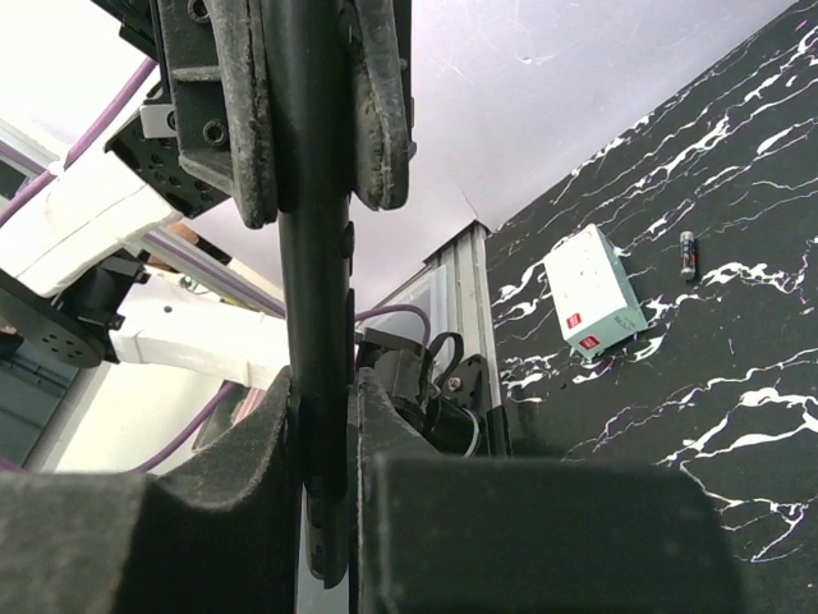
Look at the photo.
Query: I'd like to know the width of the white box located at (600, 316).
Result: 6.1cm
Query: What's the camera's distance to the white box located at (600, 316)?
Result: Around 43.4cm.
